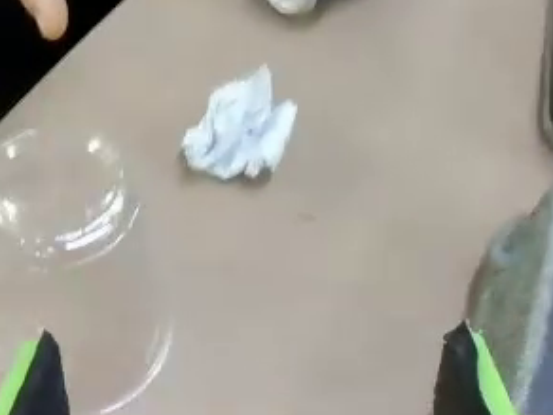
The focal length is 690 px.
Would pixel column 489, row 364 be farther from the viewpoint than pixel column 160, row 31? Yes or no? Answer: no
Would pixel column 197, row 86 be farther from the viewpoint than pixel column 313, row 364? Yes or no? Answer: yes
Would pixel column 349, row 126 be farther from the viewpoint than pixel column 427, row 302? Yes or no? Answer: yes
Can you tell how far the brown counter at column 379, row 177 is from the camera? Reply in plain English. Answer: Looking through the camera, the brown counter at column 379, row 177 is about 15.0 in away.
Pixel column 427, row 302 to pixel column 197, row 86, how far? Reply in plain English. Answer: As the crow flies, pixel column 427, row 302 to pixel column 197, row 86 is 7.1 in.
From where this photo was taken, how far away is pixel column 76, row 55? Reply in plain English. Answer: In camera coordinates, pixel column 76, row 55 has a depth of 15.6 in.
How far apart, point to point, are the brown counter at column 379, row 177 and pixel column 489, row 364? Reply in plain English. Answer: Going straight from the brown counter at column 379, row 177 to pixel column 489, row 364 covers 10.2 in.
